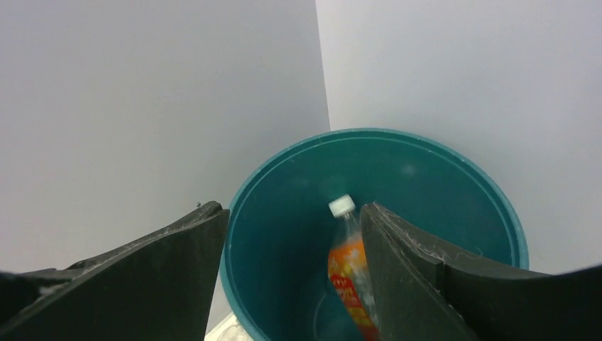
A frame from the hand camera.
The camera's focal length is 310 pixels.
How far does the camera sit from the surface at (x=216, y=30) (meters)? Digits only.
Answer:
0.288
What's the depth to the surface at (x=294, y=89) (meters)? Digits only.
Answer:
0.389
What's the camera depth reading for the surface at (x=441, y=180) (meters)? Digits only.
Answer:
0.312
